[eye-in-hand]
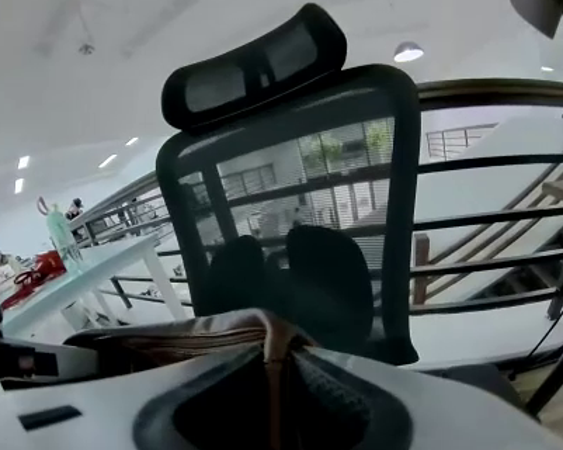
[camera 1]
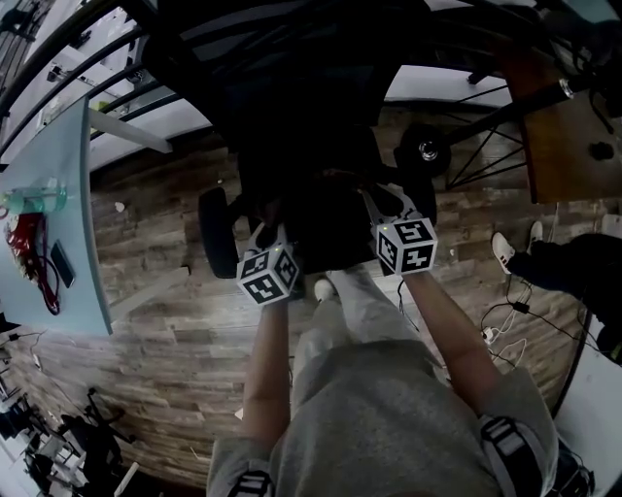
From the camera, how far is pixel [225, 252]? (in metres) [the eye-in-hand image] 0.398 meters
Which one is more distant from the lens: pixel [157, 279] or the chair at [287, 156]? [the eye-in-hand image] Pixel [157, 279]
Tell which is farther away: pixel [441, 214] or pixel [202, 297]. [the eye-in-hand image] Pixel [441, 214]
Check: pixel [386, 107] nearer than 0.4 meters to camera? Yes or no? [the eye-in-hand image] Yes
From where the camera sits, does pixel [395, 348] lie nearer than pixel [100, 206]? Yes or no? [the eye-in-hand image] Yes
